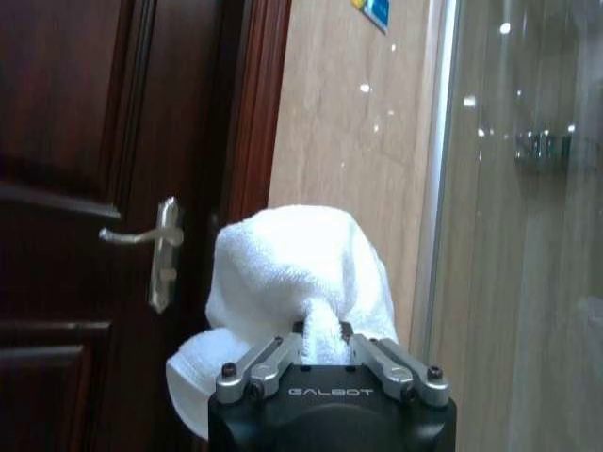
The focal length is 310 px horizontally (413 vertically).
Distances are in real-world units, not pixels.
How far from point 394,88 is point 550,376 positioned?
565mm

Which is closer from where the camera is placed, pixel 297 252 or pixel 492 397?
pixel 297 252

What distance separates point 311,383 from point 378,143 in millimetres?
628

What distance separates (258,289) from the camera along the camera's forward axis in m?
0.195

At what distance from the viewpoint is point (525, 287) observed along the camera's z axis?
663 mm

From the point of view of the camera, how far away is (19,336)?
43.0cm

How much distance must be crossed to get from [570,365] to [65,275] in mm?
890

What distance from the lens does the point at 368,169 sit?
693 mm

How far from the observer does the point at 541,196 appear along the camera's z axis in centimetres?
66.1

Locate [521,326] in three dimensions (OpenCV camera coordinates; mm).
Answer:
(472, 156, 661)

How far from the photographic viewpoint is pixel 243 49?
1.678 feet

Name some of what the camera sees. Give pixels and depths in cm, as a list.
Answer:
- towel [301, 282]: 18.9 cm

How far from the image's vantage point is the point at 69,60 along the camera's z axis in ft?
1.460

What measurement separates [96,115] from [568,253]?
2.864 ft

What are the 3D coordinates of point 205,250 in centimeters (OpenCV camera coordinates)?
(-17.1, 2.6, 53.9)

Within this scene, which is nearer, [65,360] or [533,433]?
[65,360]

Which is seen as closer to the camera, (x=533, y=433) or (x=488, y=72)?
(x=533, y=433)

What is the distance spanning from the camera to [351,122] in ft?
2.145
